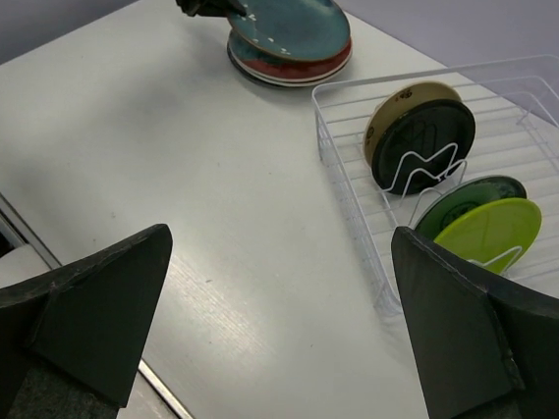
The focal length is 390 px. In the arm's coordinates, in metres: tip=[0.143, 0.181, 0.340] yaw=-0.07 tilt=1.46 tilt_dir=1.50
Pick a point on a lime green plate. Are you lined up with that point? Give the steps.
Lime green plate: pixel (487, 233)
Where the gripper would land if it went straight down: (279, 368)
Offset right in the image ~ 0.224 m
Offset up in the image ~ 0.123 m
Image right, in the arm's axes = (cos(yaw), sin(yaw)) = (cos(-0.07), sin(-0.07)) = (0.998, -0.070)
Image up, in the arm's axes = (-sin(yaw), cos(yaw)) = (0.070, 0.998)
Move = offset right * image right + offset up * image up = 0.224 * (0.998, -0.070) + 0.123 * (0.070, 0.998) = (0.232, 0.107) m
New position = tip + move = (0.143, 0.181) + (0.232, 0.107) = (0.375, 0.288) m
Length of the move = sqrt(0.232**2 + 0.107**2) = 0.255 m
Lined up (within 0.02 m)? 0.255 >= 0.02, so no
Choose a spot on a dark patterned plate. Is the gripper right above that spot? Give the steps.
Dark patterned plate: pixel (425, 146)
Where the gripper would land if it went straight down: (279, 368)
Offset right in the image ~ 0.184 m
Offset up in the image ~ 0.253 m
Image right, in the arm's axes = (cos(yaw), sin(yaw)) = (cos(-0.07), sin(-0.07)) = (0.998, -0.070)
Image up, in the arm's axes = (-sin(yaw), cos(yaw)) = (0.070, 0.998)
Move = offset right * image right + offset up * image up = 0.184 * (0.998, -0.070) + 0.253 * (0.070, 0.998) = (0.201, 0.240) m
New position = tip + move = (0.143, 0.181) + (0.201, 0.240) = (0.344, 0.421) m
Length of the move = sqrt(0.201**2 + 0.240**2) = 0.313 m
Lined up (within 0.02 m)? 0.313 >= 0.02, so no
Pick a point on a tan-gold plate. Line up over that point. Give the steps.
Tan-gold plate: pixel (401, 110)
Where the gripper would land if it went straight down: (279, 368)
Offset right in the image ~ 0.147 m
Offset up in the image ~ 0.283 m
Image right, in the arm's axes = (cos(yaw), sin(yaw)) = (cos(-0.07), sin(-0.07)) = (0.998, -0.070)
Image up, in the arm's axes = (-sin(yaw), cos(yaw)) = (0.070, 0.998)
Move = offset right * image right + offset up * image up = 0.147 * (0.998, -0.070) + 0.283 * (0.070, 0.998) = (0.167, 0.272) m
New position = tip + move = (0.143, 0.181) + (0.167, 0.272) = (0.310, 0.453) m
Length of the move = sqrt(0.167**2 + 0.272**2) = 0.319 m
Lined up before moving (within 0.02 m)? 0.319 >= 0.02, so no
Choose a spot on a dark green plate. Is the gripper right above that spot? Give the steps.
Dark green plate: pixel (463, 198)
Where the gripper would land if it went straight down: (279, 368)
Offset right in the image ~ 0.198 m
Offset up in the image ~ 0.155 m
Image right, in the arm's axes = (cos(yaw), sin(yaw)) = (cos(-0.07), sin(-0.07)) = (0.998, -0.070)
Image up, in the arm's axes = (-sin(yaw), cos(yaw)) = (0.070, 0.998)
Move = offset right * image right + offset up * image up = 0.198 * (0.998, -0.070) + 0.155 * (0.070, 0.998) = (0.208, 0.141) m
New position = tip + move = (0.143, 0.181) + (0.208, 0.141) = (0.351, 0.322) m
Length of the move = sqrt(0.208**2 + 0.141**2) = 0.251 m
Lined up (within 0.02 m)? 0.251 >= 0.02, so no
